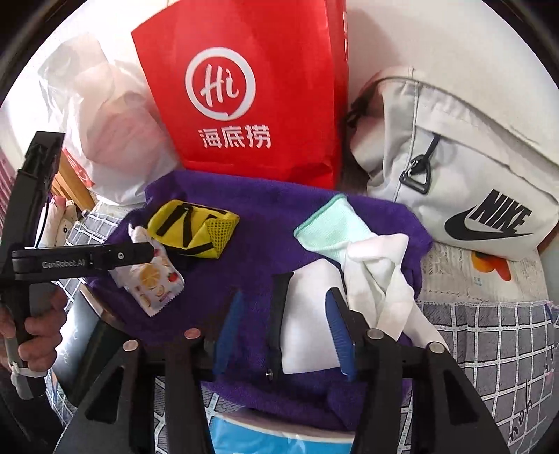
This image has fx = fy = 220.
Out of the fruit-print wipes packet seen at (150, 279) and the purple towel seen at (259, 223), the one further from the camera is the purple towel.
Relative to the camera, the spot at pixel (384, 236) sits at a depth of 15.1 cm.
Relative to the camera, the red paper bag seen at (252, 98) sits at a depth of 17.6 cm.
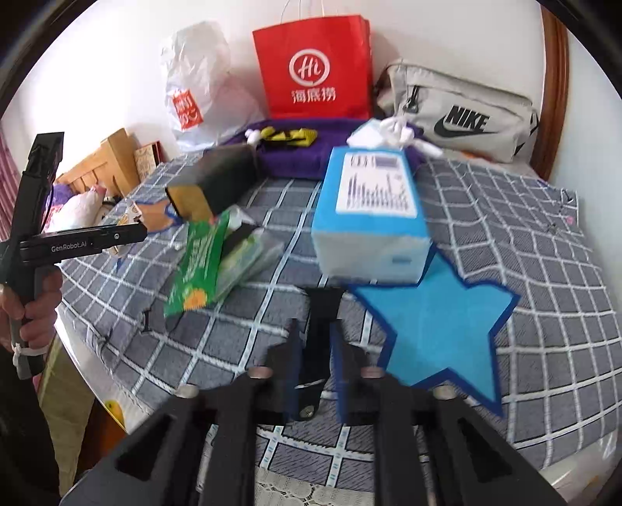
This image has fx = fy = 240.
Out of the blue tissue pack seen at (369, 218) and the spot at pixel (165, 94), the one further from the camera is the spot at pixel (165, 94).
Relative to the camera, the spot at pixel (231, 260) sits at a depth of 20.5 cm.
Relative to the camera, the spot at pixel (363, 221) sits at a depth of 17.1 cm.
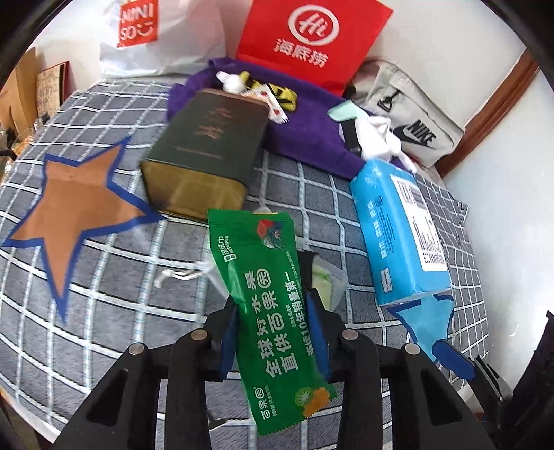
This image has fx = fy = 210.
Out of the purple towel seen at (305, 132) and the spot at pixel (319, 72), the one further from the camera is the spot at pixel (319, 72).
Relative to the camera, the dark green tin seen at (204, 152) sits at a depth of 12.7 cm.
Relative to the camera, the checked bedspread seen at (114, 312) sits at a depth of 11.5 cm.
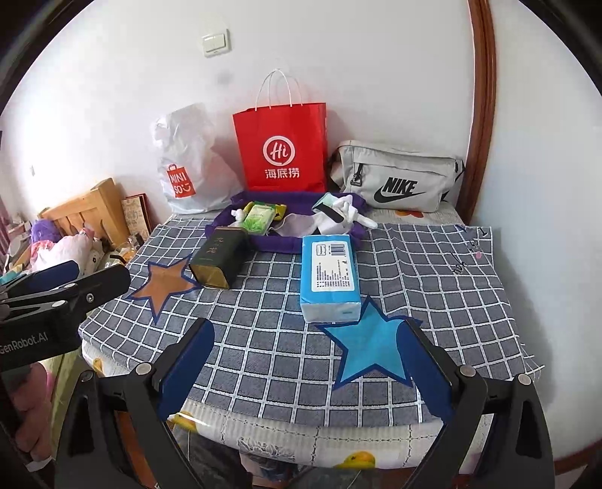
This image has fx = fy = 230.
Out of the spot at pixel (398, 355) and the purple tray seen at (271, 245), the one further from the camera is the purple tray seen at (271, 245).
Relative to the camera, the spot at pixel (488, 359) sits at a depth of 25.9 cm.
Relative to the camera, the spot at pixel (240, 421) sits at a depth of 24.7 cm.
